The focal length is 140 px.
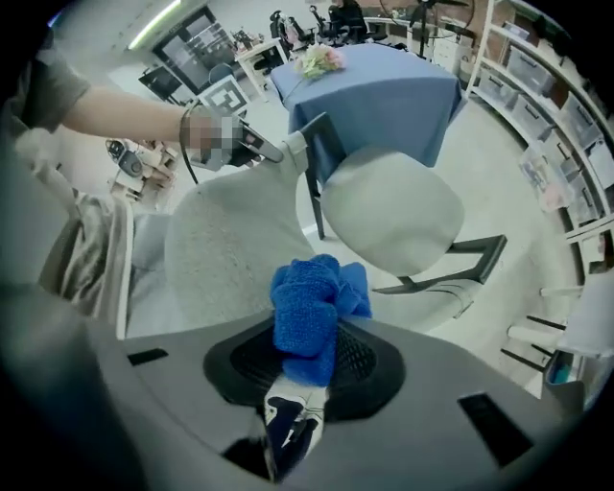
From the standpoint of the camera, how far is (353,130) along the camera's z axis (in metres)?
0.41

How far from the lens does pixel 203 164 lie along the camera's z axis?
223 millimetres

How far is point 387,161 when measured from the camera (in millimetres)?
412

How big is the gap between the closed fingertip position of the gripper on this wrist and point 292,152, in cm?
33.9

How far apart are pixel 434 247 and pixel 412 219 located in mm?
103

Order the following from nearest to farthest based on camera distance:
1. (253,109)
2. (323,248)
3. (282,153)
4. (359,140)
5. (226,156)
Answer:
(226,156) → (282,153) → (359,140) → (323,248) → (253,109)

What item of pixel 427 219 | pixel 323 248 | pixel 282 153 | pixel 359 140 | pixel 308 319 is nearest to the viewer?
pixel 308 319

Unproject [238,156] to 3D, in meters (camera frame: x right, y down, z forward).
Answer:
(-0.146, -0.180, 0.268)

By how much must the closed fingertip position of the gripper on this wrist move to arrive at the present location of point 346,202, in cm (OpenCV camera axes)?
(13.2, -17.3, 33.1)

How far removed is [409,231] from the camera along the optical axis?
36.0 cm

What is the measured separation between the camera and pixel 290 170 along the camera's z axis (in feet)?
1.09

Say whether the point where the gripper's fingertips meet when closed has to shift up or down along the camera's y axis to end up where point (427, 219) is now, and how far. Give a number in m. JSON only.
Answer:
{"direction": "up", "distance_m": 0.116}

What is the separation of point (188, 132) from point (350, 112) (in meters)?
0.43

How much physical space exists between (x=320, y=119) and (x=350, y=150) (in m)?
0.20

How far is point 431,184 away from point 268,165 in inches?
18.50

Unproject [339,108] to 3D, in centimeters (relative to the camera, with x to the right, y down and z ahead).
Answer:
(9.5, -39.0, 33.5)

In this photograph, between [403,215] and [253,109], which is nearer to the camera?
[403,215]

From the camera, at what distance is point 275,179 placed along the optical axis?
28.6 centimetres

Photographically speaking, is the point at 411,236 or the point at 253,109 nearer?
the point at 411,236

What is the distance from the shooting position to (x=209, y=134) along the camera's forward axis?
0.19 m

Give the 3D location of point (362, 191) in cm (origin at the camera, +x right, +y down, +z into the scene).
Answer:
(17.2, -15.6, 42.5)

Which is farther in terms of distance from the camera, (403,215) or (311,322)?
(403,215)

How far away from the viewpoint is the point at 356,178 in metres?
0.44

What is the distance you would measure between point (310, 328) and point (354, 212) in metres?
0.40

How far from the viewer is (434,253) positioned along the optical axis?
1.069 ft

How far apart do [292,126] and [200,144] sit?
0.28m

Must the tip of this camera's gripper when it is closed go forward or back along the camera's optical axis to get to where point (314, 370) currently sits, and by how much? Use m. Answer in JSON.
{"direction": "back", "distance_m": 0.035}
